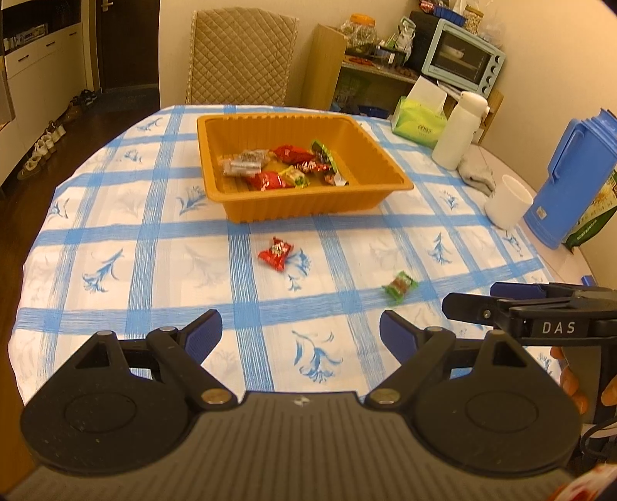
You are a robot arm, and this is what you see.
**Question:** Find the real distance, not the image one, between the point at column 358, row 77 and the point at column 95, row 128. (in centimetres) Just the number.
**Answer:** 208

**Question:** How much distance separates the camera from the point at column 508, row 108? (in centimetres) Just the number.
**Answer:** 105

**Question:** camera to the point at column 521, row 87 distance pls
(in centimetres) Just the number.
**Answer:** 93

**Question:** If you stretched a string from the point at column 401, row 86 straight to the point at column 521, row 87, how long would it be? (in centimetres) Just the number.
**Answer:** 68

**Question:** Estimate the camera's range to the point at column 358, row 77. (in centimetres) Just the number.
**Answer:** 130

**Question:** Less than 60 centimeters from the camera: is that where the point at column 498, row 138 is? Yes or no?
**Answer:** No

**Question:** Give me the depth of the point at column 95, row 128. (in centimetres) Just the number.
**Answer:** 180

